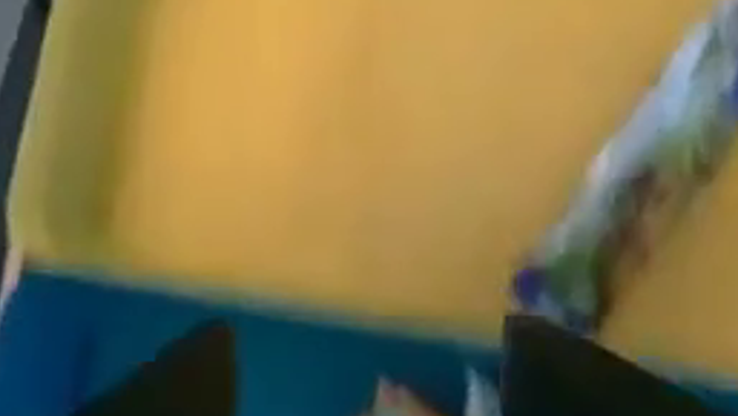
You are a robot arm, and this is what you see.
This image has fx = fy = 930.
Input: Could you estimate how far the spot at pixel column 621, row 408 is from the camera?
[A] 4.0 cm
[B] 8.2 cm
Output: [B]
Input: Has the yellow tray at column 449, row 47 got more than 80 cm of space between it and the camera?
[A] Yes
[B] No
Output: [B]
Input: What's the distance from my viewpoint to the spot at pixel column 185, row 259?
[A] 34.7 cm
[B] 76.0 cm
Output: [A]
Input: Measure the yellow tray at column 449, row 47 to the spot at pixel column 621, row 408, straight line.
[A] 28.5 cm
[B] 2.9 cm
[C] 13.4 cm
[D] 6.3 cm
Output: [A]
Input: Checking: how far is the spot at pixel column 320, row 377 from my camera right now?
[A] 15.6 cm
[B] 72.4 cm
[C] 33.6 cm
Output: [C]
